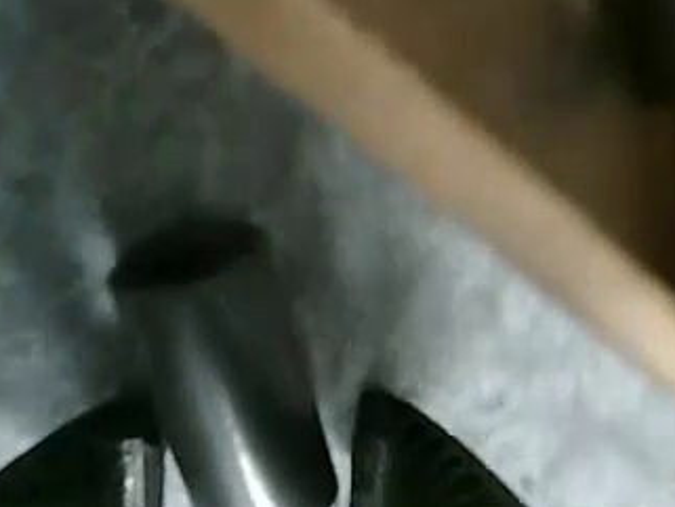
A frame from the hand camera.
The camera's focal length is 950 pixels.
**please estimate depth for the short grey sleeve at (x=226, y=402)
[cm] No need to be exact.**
Around 11 centimeters.

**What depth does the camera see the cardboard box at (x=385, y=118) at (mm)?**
Around 69 millimeters.

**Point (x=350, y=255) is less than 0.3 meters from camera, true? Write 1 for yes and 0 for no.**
1

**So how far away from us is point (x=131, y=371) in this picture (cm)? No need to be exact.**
Around 12 centimeters.

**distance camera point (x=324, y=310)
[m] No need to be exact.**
Around 0.13 meters.

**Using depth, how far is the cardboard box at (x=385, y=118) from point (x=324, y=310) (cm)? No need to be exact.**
Around 6 centimeters.

